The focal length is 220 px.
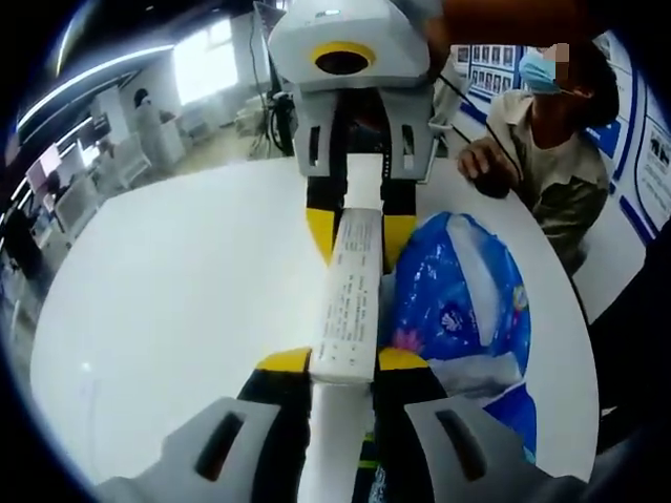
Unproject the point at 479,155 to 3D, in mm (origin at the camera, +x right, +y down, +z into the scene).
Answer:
(216, -144, 260)

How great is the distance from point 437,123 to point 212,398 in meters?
1.392

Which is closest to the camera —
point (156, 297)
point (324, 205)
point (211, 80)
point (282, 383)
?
point (282, 383)

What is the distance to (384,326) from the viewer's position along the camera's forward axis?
0.154 m

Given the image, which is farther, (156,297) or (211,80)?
(211,80)

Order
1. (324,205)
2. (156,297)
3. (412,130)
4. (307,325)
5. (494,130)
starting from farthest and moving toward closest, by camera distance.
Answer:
(494,130), (156,297), (307,325), (324,205), (412,130)

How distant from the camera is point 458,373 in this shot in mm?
90

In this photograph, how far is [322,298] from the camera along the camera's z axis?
112 millimetres

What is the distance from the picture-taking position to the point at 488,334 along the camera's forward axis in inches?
3.69

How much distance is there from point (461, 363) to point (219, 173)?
0.457 meters

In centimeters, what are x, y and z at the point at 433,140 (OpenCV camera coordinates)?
(5.7, -6.6, 11.0)

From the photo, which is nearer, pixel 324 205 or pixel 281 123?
pixel 324 205

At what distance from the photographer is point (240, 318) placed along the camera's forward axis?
0.169 m

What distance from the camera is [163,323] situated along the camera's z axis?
16.4cm

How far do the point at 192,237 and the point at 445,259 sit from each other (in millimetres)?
285

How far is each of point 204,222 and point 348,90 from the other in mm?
252

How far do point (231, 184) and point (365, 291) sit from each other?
1.049 feet

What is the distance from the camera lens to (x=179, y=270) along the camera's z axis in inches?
8.31

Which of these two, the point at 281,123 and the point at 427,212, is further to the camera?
the point at 281,123

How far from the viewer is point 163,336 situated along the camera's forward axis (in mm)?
155

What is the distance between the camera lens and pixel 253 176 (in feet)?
1.113

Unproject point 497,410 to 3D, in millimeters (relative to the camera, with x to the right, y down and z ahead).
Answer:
(93, 94, 77)

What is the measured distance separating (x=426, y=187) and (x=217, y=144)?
368.0 centimetres
